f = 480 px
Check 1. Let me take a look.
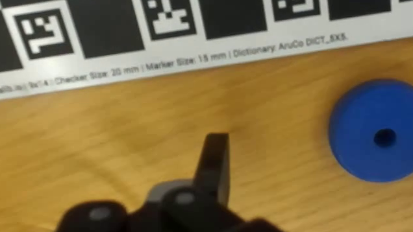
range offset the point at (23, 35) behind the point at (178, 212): 4.4 cm
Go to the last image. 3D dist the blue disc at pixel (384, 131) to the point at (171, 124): 7.6 cm
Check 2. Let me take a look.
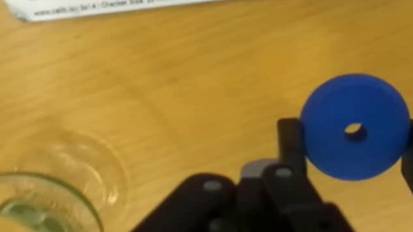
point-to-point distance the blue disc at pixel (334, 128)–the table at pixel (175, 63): 8.1 cm
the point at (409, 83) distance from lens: 20.8 cm
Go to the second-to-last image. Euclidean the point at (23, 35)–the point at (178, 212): 8.3 cm
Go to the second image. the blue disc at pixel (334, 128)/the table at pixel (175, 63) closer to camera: The blue disc
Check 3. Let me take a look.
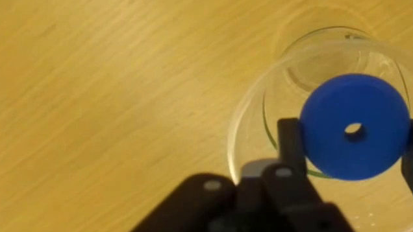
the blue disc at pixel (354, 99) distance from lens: 15.7 cm
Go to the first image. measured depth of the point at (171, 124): 17.4 cm
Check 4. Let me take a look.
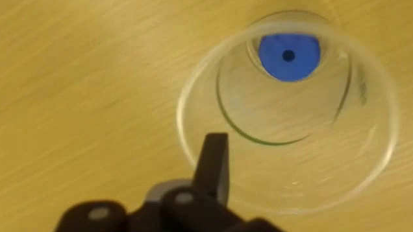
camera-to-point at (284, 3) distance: 28.3 cm
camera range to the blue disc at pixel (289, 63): 28.9 cm
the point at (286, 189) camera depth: 35.8 cm
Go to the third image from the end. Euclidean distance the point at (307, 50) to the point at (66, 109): 11.3 cm
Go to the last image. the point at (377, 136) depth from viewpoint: 32.0 cm
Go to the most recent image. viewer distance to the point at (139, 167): 37.1 cm
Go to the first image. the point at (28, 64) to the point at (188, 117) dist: 5.4 cm
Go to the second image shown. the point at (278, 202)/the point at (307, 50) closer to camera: The point at (278, 202)
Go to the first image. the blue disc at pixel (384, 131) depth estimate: 16.3 cm
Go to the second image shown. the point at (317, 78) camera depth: 21.1 cm
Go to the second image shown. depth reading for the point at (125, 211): 24.7 cm
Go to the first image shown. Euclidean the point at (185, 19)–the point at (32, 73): 5.3 cm
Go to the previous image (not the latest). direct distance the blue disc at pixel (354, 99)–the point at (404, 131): 2.0 cm
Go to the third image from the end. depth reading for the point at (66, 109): 23.0 cm
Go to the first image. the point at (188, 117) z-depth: 17.3 cm
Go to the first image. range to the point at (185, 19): 15.0 cm
